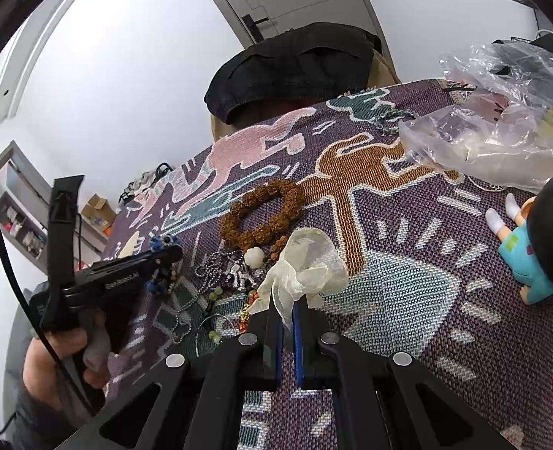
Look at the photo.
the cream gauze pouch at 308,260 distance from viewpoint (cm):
13.4
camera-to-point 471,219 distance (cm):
13.5
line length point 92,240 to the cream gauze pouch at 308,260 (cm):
311.4
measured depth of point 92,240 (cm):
222.9
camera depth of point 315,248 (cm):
13.8
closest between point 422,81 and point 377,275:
point 377,275
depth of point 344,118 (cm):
31.0
